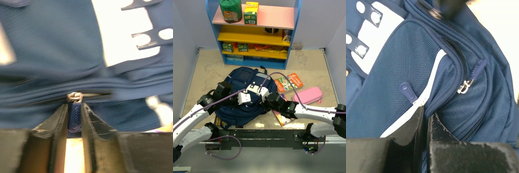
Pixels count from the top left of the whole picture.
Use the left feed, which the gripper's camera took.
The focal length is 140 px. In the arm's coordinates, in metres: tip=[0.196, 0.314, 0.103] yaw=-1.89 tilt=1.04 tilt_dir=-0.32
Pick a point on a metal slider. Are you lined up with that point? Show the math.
Metal slider: at (75, 96)
Spot straight below the gripper: (74, 105)
Offset right in the image ≈ 0.001 m
Offset up in the image ≈ 0.010 m
Image right, in the arm's axes = (cos(yaw), sin(yaw)) = (cos(-1.89), sin(-1.89)) = (-0.314, -0.949)
Image up, in the arm's axes = (-sin(yaw), cos(yaw)) = (0.949, -0.314)
Move = offset right × image right + offset up × image up = 0.001 × (-0.314, -0.949) + 0.010 × (0.949, -0.314) = (0.009, -0.004) m
Target = tip + move = (0.196, 0.314) + (0.009, -0.004) = (0.205, 0.310) m
Length of the move = √(0.009² + (-0.004)²) = 0.010 m
Lined up (within 0.02 m)? 0.010 < 0.02, so yes
